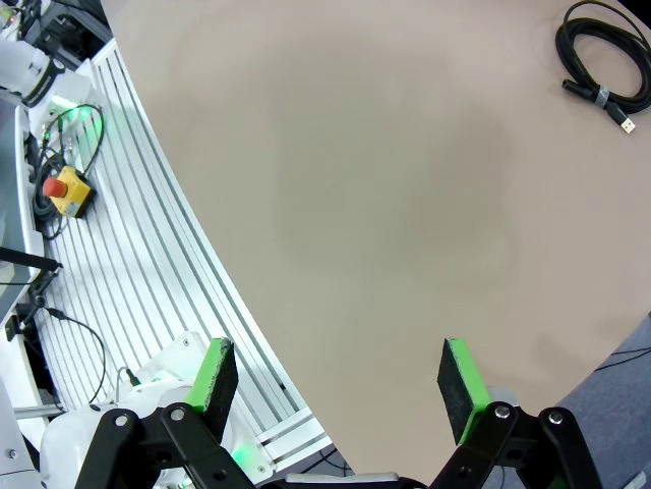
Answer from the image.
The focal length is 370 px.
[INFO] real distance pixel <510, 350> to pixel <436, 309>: 0.07 metres
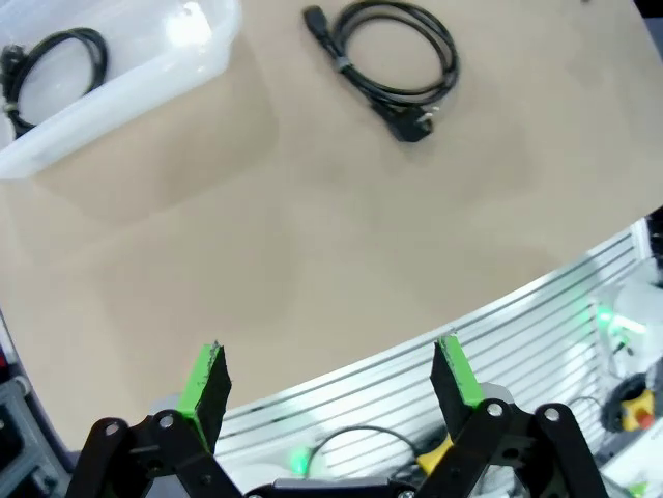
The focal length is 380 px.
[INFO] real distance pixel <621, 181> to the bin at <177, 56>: 0.61 metres
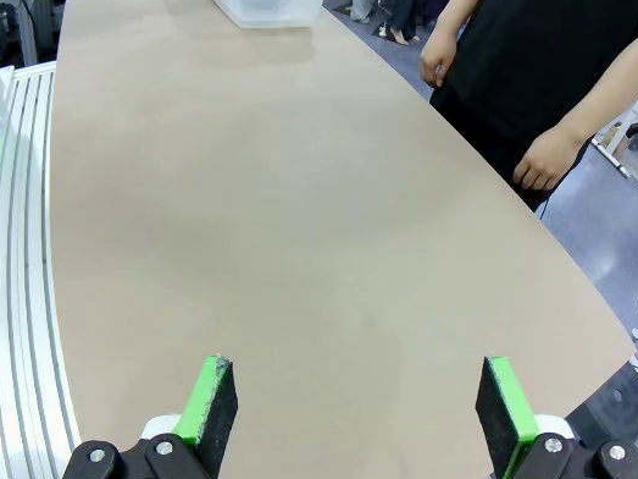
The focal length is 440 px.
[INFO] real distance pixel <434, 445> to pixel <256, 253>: 0.25 metres
